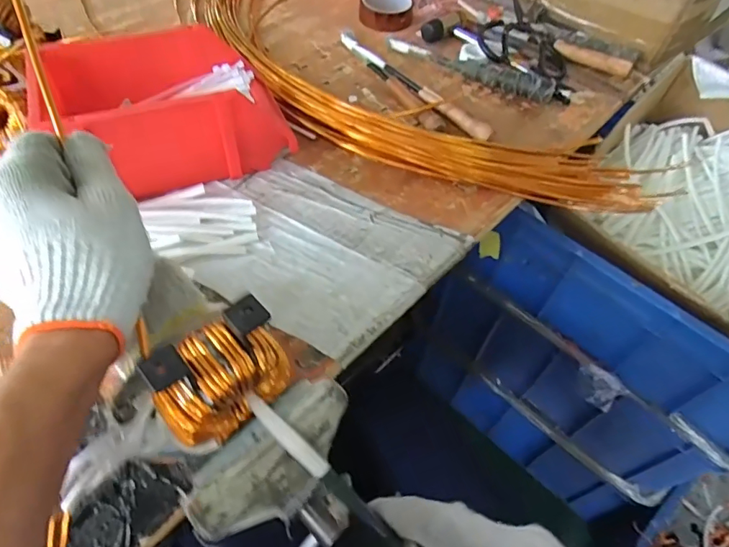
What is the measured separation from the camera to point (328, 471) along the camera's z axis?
27.3cm

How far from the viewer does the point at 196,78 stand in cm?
61.3

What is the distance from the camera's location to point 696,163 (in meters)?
0.83

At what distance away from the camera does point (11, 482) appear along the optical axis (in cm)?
20.3

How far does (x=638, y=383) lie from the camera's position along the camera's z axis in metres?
0.77

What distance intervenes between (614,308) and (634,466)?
15.69 inches

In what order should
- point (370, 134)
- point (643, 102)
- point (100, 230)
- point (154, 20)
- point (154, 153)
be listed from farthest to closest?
point (643, 102) → point (154, 20) → point (370, 134) → point (154, 153) → point (100, 230)

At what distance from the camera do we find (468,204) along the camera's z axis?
0.59 meters

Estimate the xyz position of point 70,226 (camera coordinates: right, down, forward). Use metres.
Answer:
(-0.157, -0.025, 0.257)

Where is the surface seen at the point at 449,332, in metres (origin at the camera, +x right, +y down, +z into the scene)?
(0.189, 0.132, 1.080)

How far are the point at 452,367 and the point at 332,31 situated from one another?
30.41 inches

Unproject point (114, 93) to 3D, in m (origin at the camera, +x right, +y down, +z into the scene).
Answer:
(-0.304, -0.219, 0.586)

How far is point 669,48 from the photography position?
2.720 feet

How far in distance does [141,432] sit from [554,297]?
2.240 ft

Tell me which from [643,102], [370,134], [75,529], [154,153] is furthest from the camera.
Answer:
[643,102]

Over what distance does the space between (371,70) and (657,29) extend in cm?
47.7

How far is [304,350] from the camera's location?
1.491 feet

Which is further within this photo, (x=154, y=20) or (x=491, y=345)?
(x=491, y=345)

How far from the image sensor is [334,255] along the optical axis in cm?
52.3

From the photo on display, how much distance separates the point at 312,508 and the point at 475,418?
39.00 inches

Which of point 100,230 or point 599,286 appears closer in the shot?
point 100,230

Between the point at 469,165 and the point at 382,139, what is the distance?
119 mm

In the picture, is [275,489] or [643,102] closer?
[275,489]
